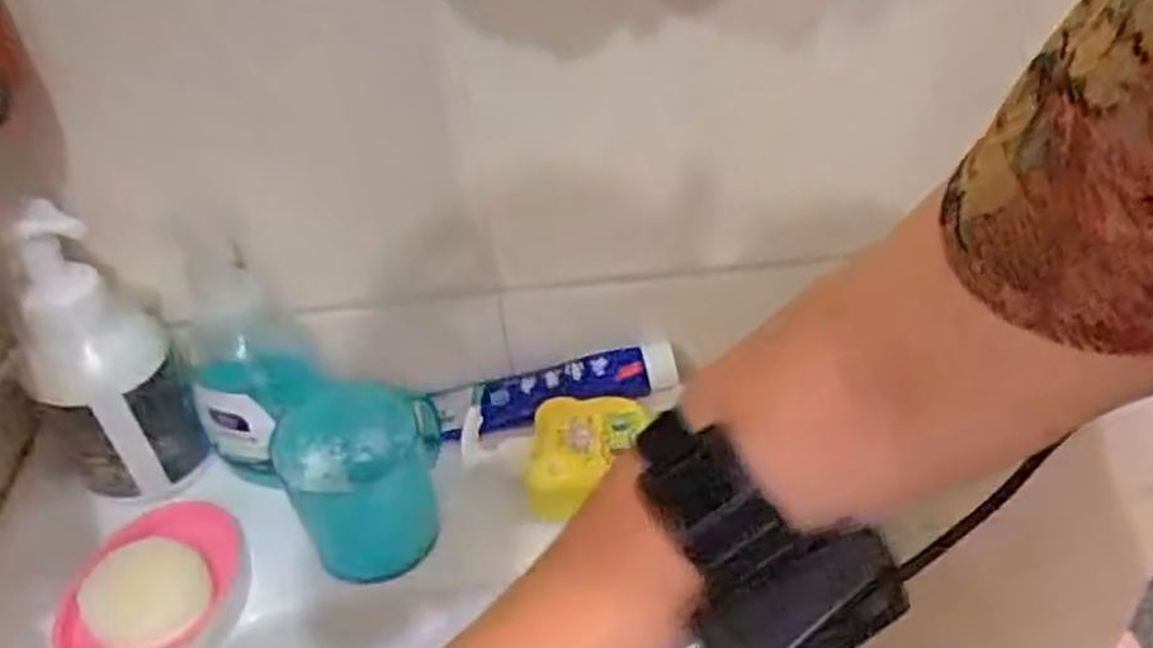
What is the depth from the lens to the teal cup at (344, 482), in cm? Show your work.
Edge pixels: (354, 380), (354, 583)
Real size across the line of sight ~ 12.2 cm
Size in the image = 583 - 380 = 203 px
Focal length ~ 930 px
Distance from the camera = focal length * real size / size in the image = 930 * 12.2 / 203 = 55.9 cm
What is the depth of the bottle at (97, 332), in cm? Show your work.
Edge pixels: (21, 210), (186, 479)
Real size across the line of sight ~ 18.6 cm
Size in the image = sqrt((186 - 21)**2 + (479 - 210)**2) = 316 px
Distance from the camera = focal length * real size / size in the image = 930 * 18.6 / 316 = 54.7 cm
